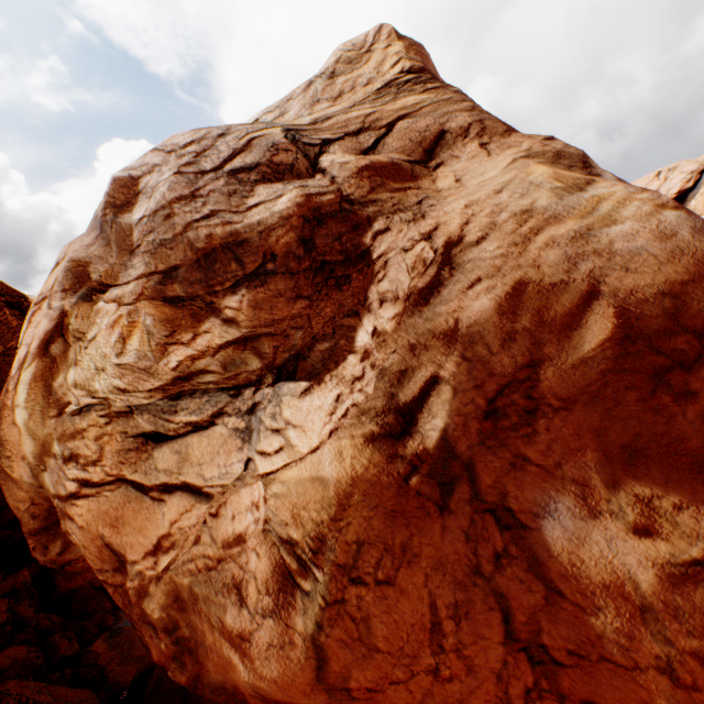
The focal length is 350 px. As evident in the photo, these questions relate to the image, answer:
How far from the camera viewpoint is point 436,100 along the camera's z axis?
13641 mm

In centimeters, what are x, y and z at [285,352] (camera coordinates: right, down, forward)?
(-186, 2, 985)

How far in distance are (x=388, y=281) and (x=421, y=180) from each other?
4771mm

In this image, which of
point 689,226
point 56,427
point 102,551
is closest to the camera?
point 689,226

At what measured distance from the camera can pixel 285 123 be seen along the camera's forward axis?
14078 mm

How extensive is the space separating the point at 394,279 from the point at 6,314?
27525mm

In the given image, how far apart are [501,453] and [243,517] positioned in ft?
19.0

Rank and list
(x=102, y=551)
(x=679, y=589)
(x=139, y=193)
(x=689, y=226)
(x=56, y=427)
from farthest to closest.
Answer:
(x=139, y=193) > (x=56, y=427) > (x=102, y=551) > (x=689, y=226) > (x=679, y=589)

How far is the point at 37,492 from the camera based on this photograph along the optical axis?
39.7ft

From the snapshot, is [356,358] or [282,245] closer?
[356,358]

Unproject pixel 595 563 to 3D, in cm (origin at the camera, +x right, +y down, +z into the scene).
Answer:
(452, 393, 653)

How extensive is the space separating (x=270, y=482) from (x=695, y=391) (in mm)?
8390

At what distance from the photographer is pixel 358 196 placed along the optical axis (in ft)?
33.7

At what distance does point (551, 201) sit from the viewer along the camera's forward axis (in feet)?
27.0

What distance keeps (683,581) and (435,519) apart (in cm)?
425

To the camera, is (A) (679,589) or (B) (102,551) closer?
(A) (679,589)

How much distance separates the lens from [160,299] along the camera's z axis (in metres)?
11.1

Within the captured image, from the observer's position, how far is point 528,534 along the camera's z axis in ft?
22.9

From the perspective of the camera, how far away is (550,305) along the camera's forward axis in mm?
7137

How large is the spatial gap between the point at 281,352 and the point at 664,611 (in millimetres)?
9439

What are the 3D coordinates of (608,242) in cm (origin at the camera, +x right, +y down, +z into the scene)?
(515, -220, 706)

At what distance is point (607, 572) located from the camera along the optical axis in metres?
6.44

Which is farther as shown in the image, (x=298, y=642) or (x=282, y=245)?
(x=282, y=245)
